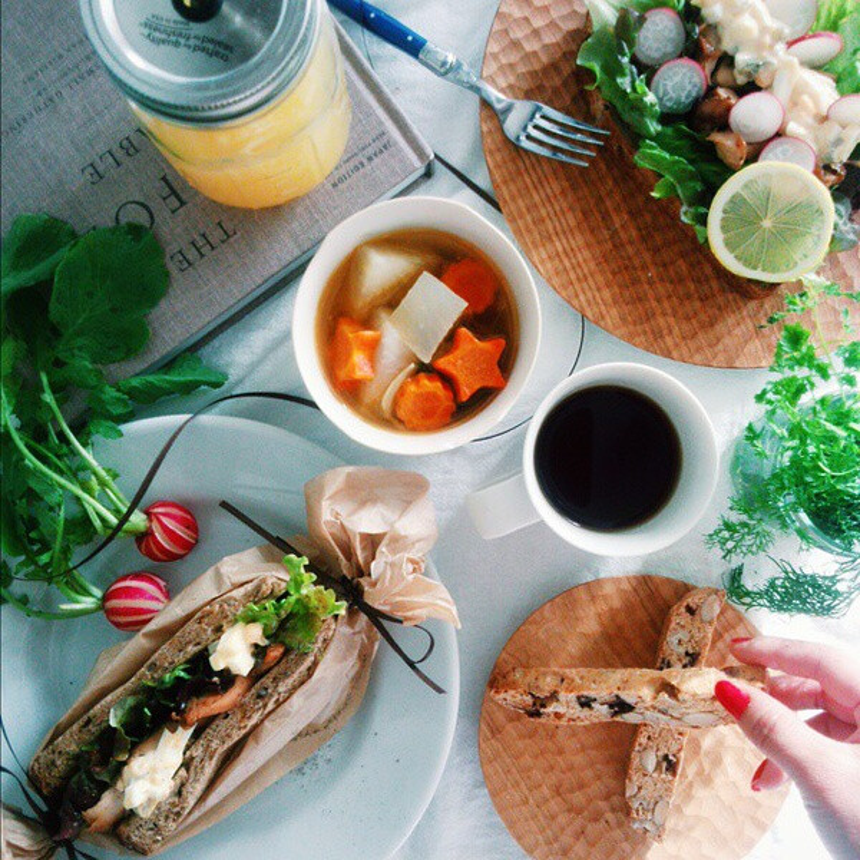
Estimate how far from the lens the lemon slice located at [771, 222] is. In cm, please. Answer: 57.0 cm.
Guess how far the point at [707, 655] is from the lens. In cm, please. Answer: 61.5 cm.
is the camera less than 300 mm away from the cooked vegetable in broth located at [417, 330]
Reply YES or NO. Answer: NO.
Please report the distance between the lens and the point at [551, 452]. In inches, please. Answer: 23.0 in.
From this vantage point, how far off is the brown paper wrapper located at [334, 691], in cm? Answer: 58.1 cm.
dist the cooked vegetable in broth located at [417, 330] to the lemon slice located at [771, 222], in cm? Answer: 16.8 cm.
